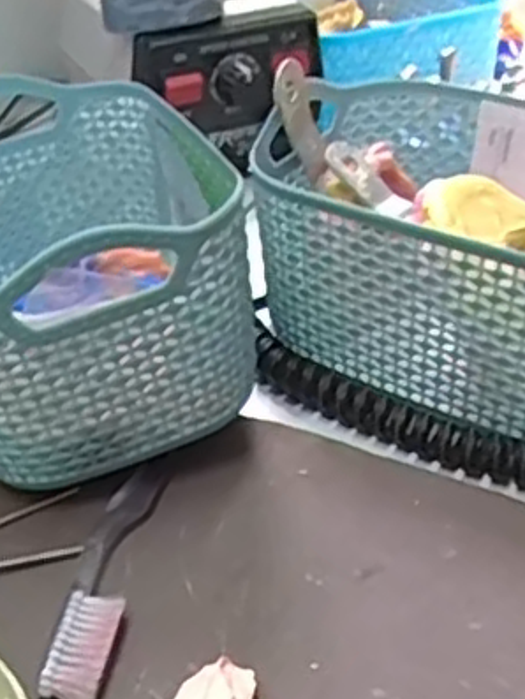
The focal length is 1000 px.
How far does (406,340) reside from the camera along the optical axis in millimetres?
360

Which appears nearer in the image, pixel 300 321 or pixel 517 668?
pixel 517 668

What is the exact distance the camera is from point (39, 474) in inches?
12.81

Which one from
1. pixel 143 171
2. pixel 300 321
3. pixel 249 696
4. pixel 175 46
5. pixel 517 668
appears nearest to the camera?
pixel 249 696

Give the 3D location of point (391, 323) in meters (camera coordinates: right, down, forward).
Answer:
(0.046, -0.009, 0.360)

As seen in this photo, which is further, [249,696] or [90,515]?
[90,515]

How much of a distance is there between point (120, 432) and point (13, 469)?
39 mm

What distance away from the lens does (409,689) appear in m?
0.278

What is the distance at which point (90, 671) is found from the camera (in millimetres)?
273

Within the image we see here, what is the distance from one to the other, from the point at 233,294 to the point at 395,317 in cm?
6.7

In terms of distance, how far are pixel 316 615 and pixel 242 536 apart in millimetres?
41

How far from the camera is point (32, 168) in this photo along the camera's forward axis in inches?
17.18

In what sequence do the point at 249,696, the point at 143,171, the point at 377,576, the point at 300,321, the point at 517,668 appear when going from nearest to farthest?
the point at 249,696, the point at 517,668, the point at 377,576, the point at 300,321, the point at 143,171

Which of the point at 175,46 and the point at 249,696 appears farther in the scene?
the point at 175,46

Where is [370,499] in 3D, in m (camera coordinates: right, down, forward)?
(0.037, 0.051, 0.341)

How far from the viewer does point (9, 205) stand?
0.438 m

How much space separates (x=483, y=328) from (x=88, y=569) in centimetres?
15.2

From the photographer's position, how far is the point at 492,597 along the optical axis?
30.6 cm

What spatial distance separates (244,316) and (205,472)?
61 millimetres

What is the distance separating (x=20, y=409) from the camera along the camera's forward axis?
12.07 inches

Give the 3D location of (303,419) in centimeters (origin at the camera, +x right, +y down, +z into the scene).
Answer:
(1.6, 2.7, 38.4)

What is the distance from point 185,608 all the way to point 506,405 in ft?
0.437

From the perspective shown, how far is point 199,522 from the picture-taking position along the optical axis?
13.06 inches
